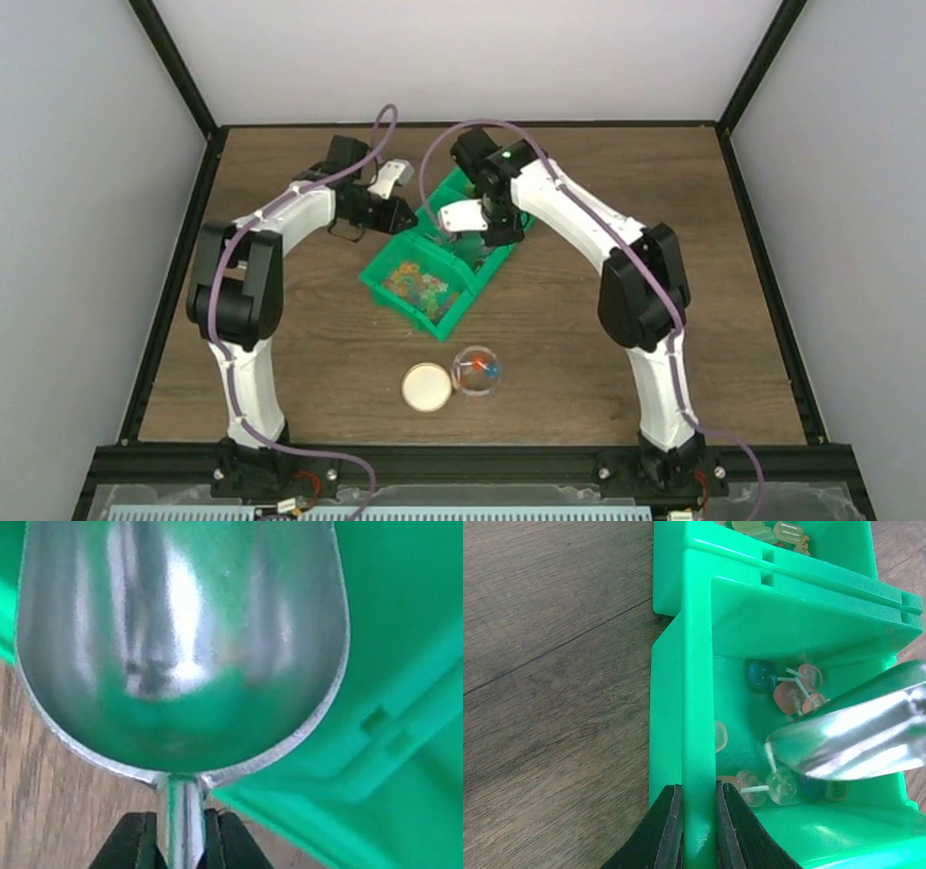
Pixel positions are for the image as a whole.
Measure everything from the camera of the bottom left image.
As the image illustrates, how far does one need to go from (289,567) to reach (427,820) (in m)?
0.16

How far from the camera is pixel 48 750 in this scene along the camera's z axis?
8.01 inches

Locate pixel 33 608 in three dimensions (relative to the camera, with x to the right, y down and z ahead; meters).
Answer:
(-0.034, -0.015, 0.096)

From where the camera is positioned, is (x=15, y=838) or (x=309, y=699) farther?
(x=15, y=838)

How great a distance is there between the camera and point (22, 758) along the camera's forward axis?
202 millimetres

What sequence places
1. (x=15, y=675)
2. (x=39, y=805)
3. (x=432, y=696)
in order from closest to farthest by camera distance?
(x=432, y=696)
(x=15, y=675)
(x=39, y=805)

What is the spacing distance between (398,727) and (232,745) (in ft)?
0.19

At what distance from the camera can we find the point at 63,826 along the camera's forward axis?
225mm

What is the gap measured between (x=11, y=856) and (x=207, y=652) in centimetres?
17.3

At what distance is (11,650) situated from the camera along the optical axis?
0.13 meters

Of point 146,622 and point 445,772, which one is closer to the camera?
point 146,622

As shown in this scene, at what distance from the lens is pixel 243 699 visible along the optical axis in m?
0.09

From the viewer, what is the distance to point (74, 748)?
9.2 centimetres

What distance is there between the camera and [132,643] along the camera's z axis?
0.09 meters

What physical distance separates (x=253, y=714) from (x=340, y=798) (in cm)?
6.2

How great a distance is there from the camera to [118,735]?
89 millimetres

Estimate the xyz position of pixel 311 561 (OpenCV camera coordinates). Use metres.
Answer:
(0.014, -0.023, 0.100)

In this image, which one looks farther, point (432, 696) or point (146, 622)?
point (432, 696)

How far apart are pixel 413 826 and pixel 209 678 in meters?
0.16

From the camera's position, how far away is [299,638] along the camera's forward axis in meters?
0.09

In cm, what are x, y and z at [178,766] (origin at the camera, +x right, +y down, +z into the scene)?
(-0.8, 1.1, 9.0)

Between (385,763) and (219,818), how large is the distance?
6.2 centimetres

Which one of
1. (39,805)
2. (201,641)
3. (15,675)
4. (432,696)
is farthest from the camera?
(39,805)
